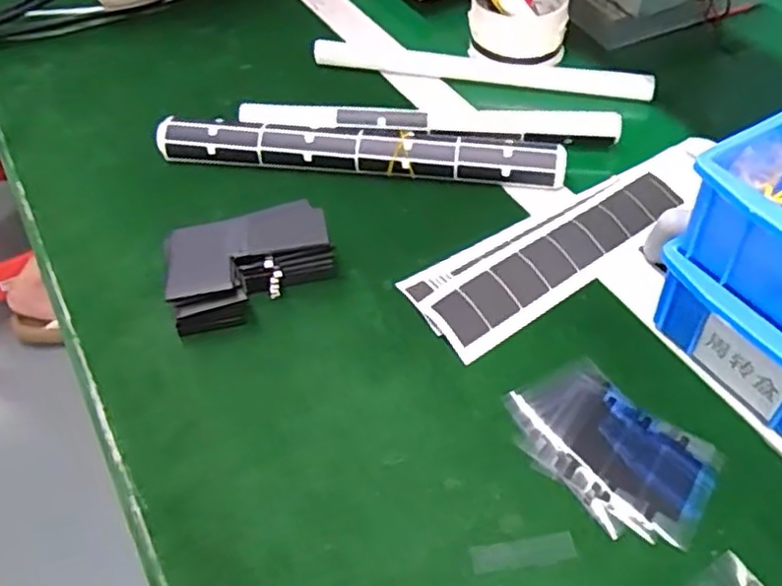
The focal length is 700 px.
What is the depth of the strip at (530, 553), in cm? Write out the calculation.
Endpoints: (471, 564), (576, 546)
True size ≈ 5.1 cm
Size in pixels = √((576 - 471)² + (564 - 546)²) = 107 px
Distance = focal length × true size / size in pixels = 700 × 5.1 / 107 = 33.4 cm
